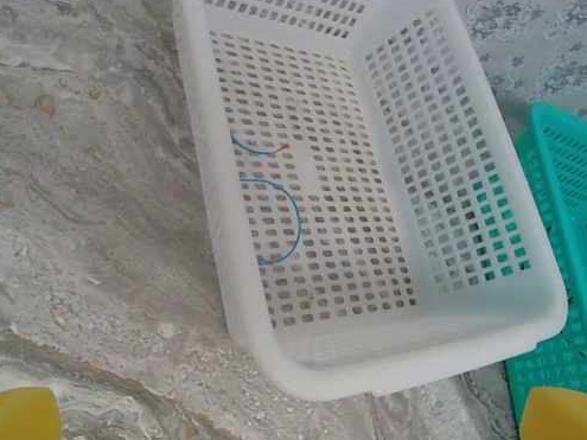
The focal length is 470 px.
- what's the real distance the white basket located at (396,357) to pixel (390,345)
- 37 mm
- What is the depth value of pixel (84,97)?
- 319 mm
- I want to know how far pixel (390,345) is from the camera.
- 277 mm
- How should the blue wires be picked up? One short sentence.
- Pinch each wire gently near its middle, taking care not to snag it in the basket's holes.
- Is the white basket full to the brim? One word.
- No
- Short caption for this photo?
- Blue wires in a white basket
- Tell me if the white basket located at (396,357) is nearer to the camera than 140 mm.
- no
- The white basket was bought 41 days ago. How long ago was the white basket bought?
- 41 days ago
